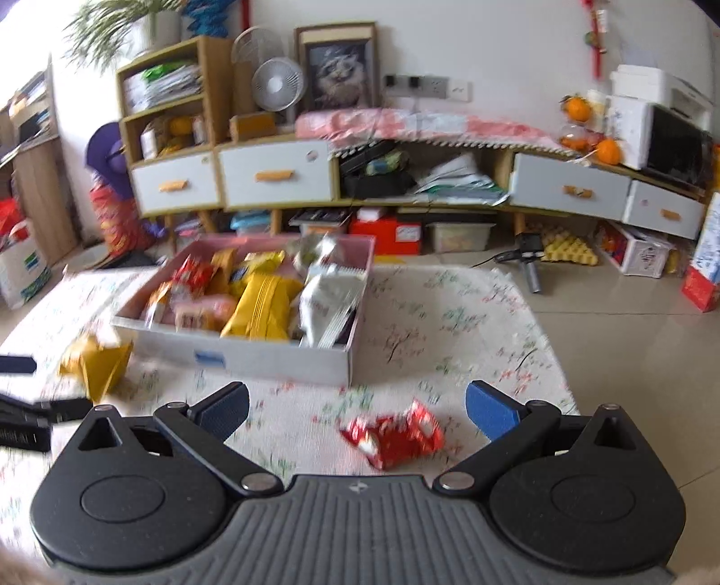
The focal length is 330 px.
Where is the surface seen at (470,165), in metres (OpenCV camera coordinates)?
(0.355, -0.438, 0.944)

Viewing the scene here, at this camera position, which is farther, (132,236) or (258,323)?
(132,236)

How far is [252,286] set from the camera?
1.005 ft

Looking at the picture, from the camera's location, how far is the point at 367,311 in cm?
34.6

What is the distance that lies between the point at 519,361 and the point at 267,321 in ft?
0.745

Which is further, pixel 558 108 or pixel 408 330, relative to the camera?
pixel 558 108

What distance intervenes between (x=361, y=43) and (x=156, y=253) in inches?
44.33

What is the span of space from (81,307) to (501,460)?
0.547m

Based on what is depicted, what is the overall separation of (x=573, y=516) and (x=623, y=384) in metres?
0.854

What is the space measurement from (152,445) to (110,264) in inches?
57.87

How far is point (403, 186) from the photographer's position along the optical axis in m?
0.951

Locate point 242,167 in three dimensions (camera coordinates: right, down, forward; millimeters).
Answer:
(-356, -434, 943)

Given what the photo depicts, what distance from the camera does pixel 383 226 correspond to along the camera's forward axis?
1.038 metres

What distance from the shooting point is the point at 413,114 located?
876 mm

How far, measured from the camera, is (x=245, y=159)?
0.927 metres

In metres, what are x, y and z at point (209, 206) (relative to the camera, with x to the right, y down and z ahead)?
(-0.507, -0.341, 1.039)

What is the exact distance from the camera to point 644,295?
87.9 centimetres

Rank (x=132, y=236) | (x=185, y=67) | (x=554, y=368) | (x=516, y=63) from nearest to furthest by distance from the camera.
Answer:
(x=554, y=368), (x=185, y=67), (x=516, y=63), (x=132, y=236)

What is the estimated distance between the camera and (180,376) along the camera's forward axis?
0.273 metres

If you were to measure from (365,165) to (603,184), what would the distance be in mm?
782

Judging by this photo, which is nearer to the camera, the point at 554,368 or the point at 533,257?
the point at 554,368

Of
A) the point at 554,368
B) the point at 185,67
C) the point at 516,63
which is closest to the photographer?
the point at 554,368

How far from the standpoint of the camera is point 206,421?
0.289 ft
